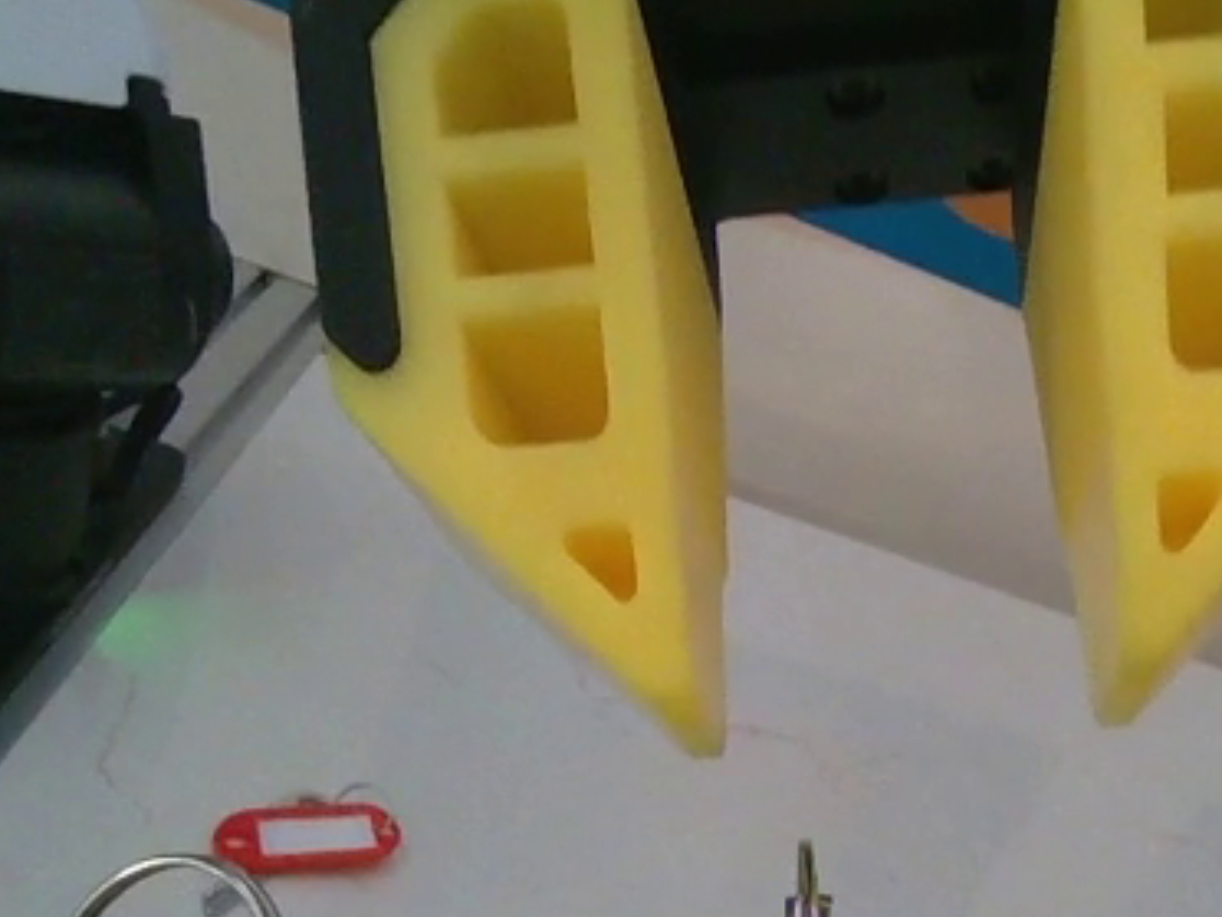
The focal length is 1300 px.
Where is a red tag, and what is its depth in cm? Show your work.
Position in the image: (307, 839)
Edge pixels: (211, 842), (398, 831)
Apparent span = sqrt((398 - 211)^2 + (842 - 831)^2) = 187 px
True span ≈ 4.8 cm
Distance from the camera = focal length * true span / apparent span = 1300 * 4.8 / 187 = 33.4 cm
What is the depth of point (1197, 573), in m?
0.092
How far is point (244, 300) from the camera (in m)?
0.624
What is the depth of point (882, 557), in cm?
67.2
